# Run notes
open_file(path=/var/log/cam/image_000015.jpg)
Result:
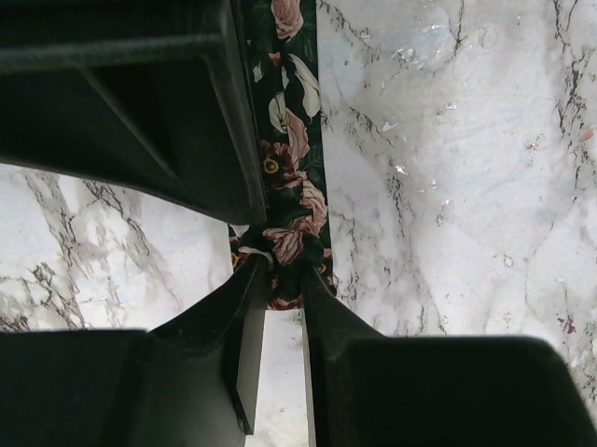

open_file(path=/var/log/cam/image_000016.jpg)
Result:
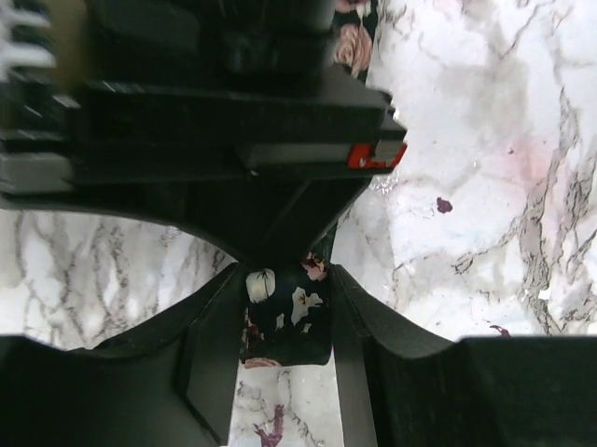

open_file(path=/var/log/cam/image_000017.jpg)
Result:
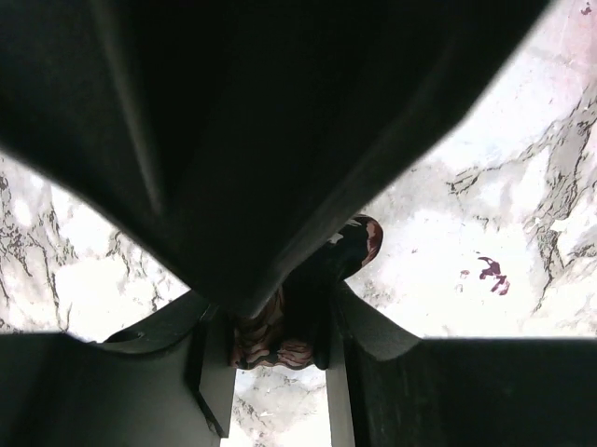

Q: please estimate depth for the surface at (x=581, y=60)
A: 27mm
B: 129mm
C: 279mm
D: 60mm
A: B
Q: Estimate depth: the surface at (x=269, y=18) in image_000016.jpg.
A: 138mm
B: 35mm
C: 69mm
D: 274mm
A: C
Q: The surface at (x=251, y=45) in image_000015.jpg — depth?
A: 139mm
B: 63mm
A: A
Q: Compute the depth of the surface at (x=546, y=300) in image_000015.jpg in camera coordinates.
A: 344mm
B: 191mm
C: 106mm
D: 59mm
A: B
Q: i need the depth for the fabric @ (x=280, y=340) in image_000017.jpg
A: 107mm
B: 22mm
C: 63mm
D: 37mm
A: A
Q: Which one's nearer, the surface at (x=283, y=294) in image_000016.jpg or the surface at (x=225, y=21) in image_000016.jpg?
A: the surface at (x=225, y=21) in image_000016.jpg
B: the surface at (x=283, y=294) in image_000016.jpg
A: A
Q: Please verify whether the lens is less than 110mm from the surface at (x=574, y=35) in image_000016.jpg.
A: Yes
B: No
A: B
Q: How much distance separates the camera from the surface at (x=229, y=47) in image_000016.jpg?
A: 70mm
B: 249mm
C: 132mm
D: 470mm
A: A
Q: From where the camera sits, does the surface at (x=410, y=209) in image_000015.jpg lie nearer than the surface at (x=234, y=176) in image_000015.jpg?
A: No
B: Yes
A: A
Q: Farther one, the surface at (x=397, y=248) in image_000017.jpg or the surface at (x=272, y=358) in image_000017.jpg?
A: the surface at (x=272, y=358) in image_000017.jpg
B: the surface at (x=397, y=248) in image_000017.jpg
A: B
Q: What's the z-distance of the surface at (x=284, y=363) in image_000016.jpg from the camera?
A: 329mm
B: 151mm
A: B
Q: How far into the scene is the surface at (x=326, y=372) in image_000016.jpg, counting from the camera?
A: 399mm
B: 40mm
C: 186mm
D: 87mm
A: C
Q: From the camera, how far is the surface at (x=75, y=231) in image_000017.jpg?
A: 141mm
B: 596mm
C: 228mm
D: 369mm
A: A
